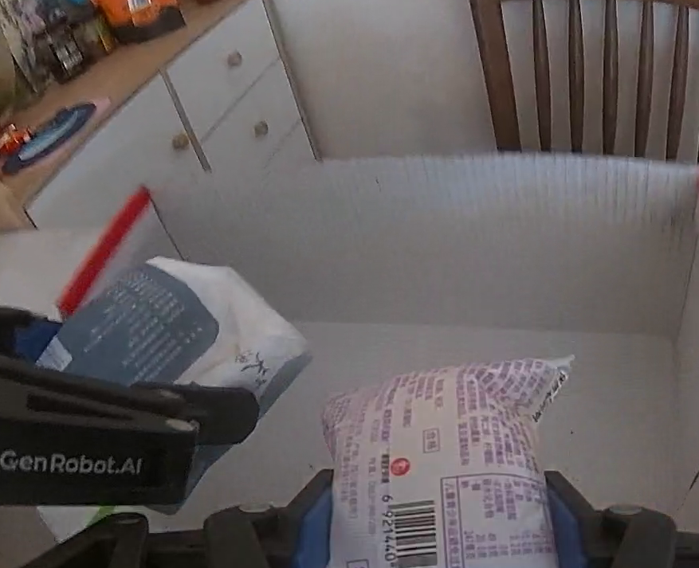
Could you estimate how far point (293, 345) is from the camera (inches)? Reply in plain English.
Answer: The distance from the camera to point (293, 345) is 7.9 inches.
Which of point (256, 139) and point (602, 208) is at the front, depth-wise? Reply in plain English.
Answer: Of point (256, 139) and point (602, 208), the lower depth value goes to point (602, 208).
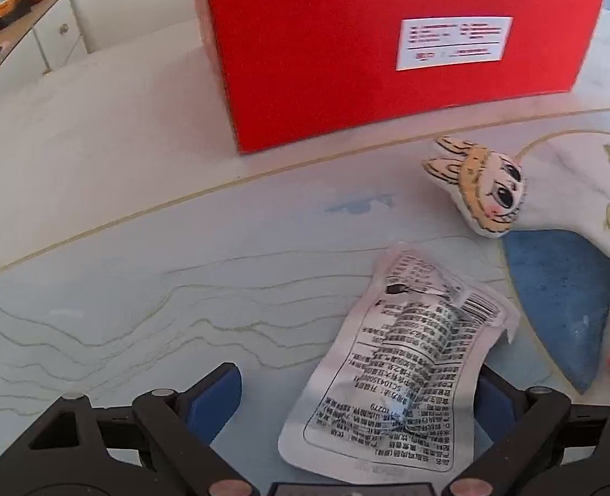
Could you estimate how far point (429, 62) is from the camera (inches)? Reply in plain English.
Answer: The distance from the camera to point (429, 62) is 8.7 inches.
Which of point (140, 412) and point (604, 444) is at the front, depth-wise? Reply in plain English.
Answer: Of point (140, 412) and point (604, 444), the lower depth value goes to point (604, 444).
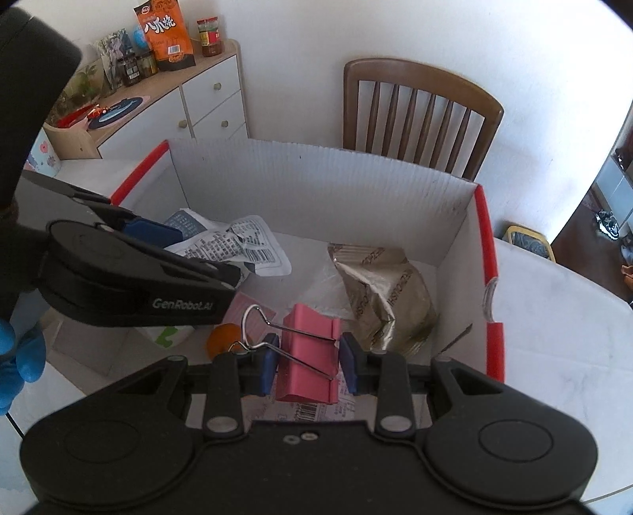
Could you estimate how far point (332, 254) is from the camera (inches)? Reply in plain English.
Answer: The distance from the camera to point (332, 254) is 8.2 inches.
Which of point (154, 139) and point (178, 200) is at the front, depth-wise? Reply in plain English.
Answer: Of point (154, 139) and point (178, 200), the lower depth value goes to point (178, 200).
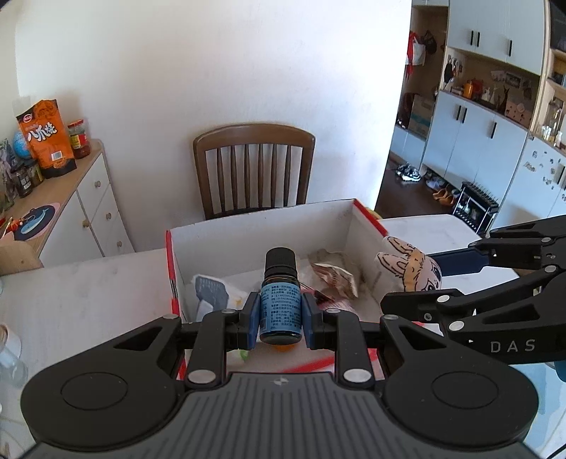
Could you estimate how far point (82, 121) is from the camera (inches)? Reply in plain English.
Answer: The distance from the camera to point (82, 121) is 26.1 inches.
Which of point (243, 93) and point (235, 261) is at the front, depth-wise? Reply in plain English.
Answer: Of point (243, 93) and point (235, 261), the lower depth value goes to point (235, 261).
